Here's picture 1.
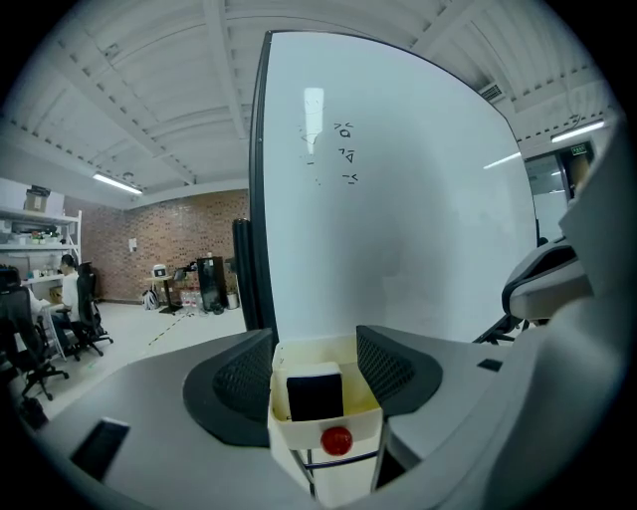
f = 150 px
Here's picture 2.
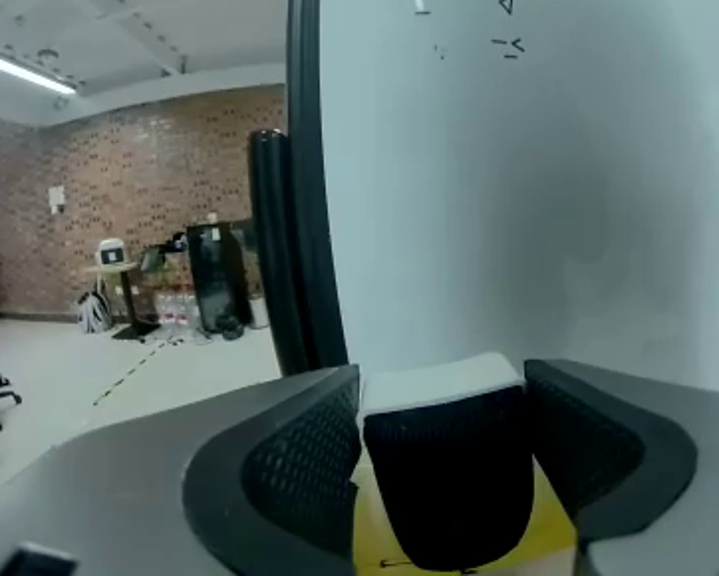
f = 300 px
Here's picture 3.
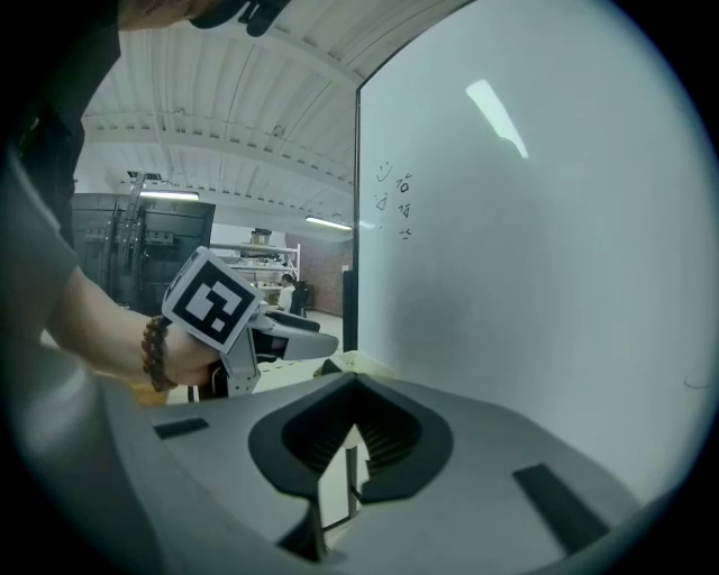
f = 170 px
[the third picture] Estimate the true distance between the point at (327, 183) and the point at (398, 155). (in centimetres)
Approximately 284.5 cm
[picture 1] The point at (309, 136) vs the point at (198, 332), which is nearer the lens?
The point at (309, 136)
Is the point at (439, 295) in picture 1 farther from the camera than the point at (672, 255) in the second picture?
Yes
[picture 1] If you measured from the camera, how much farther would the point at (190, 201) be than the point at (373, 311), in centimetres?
Approximately 249.1 cm
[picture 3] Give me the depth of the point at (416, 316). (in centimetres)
Approximately 22.3 cm
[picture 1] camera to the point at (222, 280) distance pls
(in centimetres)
Approximately 261.0 cm
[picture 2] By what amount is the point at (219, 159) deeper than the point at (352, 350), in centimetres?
Approximately 283.2 cm
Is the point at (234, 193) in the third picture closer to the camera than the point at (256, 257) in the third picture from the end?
No
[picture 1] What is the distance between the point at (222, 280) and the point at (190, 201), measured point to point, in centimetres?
Approximately 196.1 cm
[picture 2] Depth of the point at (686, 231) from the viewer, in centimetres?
Approximately 13.7 cm
